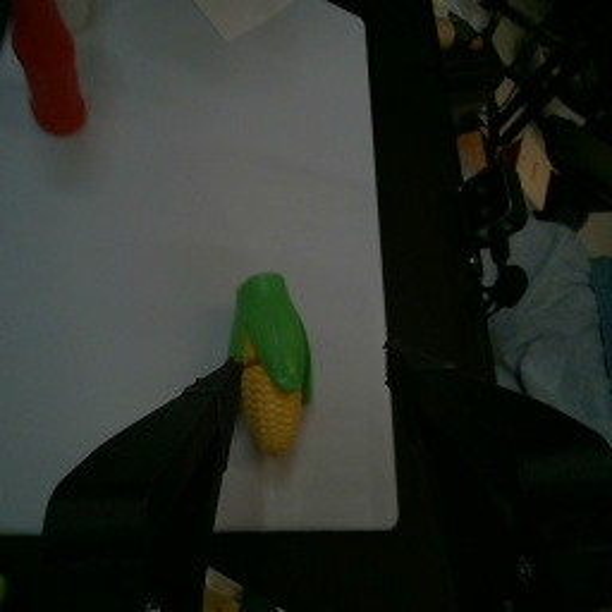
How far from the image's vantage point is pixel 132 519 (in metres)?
0.07

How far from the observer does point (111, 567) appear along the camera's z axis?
6.8cm

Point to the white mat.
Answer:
(144, 266)

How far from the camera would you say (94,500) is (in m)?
0.07

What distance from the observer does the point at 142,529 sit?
68mm

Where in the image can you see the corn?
[271,371]

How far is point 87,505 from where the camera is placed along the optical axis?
69 millimetres

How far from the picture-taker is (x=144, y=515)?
0.07 m
